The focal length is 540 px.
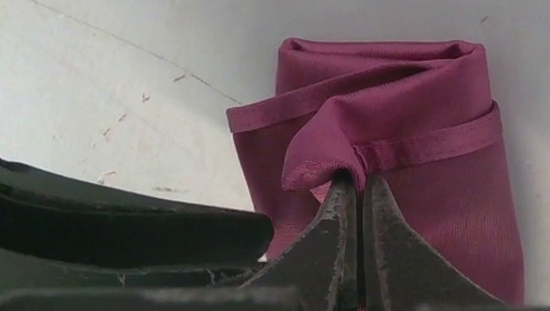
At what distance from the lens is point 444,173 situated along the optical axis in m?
0.15

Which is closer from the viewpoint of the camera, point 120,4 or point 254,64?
point 254,64

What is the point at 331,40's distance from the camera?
0.18 metres

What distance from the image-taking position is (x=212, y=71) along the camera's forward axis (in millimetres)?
208

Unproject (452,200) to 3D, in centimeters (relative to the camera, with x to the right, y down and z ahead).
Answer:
(5.1, 1.3, 15.0)

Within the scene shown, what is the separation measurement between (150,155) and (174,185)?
1.6cm

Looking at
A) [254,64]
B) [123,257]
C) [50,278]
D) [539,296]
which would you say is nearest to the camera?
[50,278]

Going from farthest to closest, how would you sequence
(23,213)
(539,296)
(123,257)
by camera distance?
(539,296), (123,257), (23,213)

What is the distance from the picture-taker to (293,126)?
0.575 feet

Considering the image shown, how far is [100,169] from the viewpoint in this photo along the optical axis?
248mm

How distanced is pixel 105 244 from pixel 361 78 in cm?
8.1

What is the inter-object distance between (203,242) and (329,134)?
4.9cm

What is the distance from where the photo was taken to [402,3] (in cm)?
16.6

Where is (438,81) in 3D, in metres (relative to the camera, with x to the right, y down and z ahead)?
(0.045, -0.020, 0.143)

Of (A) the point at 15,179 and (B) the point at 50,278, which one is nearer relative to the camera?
(B) the point at 50,278

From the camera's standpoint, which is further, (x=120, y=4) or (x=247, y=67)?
(x=120, y=4)

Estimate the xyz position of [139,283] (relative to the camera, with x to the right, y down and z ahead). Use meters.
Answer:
(-0.027, 0.026, 0.120)

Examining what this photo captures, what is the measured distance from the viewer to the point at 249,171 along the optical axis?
0.19 metres

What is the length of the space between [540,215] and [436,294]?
0.346ft

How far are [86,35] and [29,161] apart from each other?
0.07 m

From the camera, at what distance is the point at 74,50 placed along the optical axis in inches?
9.37

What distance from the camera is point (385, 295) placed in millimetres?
73

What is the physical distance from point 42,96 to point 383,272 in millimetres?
211
